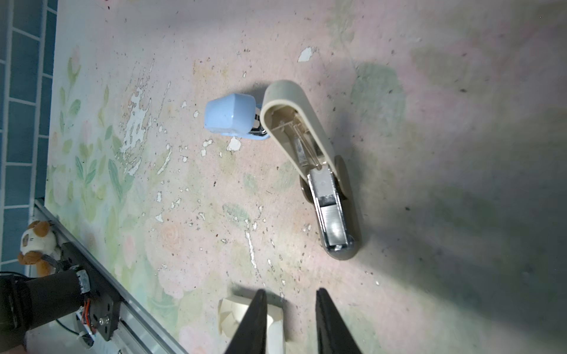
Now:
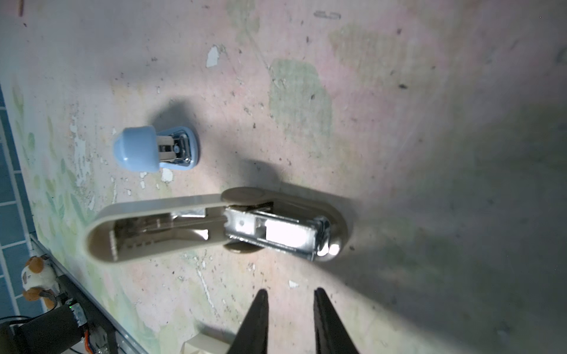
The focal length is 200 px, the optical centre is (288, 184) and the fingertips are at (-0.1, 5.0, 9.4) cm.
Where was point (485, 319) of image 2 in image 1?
[514, 262]
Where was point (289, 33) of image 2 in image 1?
[378, 46]
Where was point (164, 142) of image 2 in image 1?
[257, 112]
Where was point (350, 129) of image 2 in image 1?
[419, 117]
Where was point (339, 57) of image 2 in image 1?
[416, 67]
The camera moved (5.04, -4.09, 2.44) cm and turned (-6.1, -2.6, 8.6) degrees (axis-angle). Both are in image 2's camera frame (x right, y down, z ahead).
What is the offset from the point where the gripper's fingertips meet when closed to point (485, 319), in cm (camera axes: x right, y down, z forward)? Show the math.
In image 1: (514, 262)
Lens distortion: small
Corrected for the turn = (514, 262) rotated by (6.1, 2.6, -8.6) degrees = (537, 206)
Shift in y = 206 - 319 = -113 px
Pixels from centre = 206 - 184 = 22 px
Depth = (focal length × move down - pixels from centre × move ahead) / shift = (200 × (-4.09) - 22 × 2.44) / (-113) = (-818 - 53.68) / (-113) = -871.68 / (-113) = 7.7 cm
Right of the camera ≈ 7.7 cm
Down from the camera ≈ 4.9 cm
From the fingertips = (right, down, depth) - fingertips = (7.7, 4.9, 7.7) - (-0.1, 5.0, 9.4) = (7.8, -0.1, -1.7) cm
If I closed now, would that point be between the fingertips? no
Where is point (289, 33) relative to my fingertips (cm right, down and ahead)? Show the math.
In image 1: (378, 46)
Lens distortion: small
Corrected for the turn = (378, 46) rotated by (6.1, 2.6, -8.6) degrees = (372, -6)
Shift in x = 372 - 289 = 83 px
Pixels from centre = 372 - 288 = 84 px
Depth = (focal length × move right - pixels from centre × move ahead) / shift = (200 × 5.04 - 84 × 2.44) / 83 = (1008 - 204.96) / 83 = 803.04 / 83 = 9.7 cm
Right of the camera ≈ 0.1 cm
Down from the camera ≈ -6.9 cm
From the fingertips = (right, down, depth) - fingertips = (0.1, -6.9, 9.7) - (-0.1, 5.0, 9.4) = (0.2, -11.9, 0.3) cm
If I closed now, would that point be between the fingertips? no
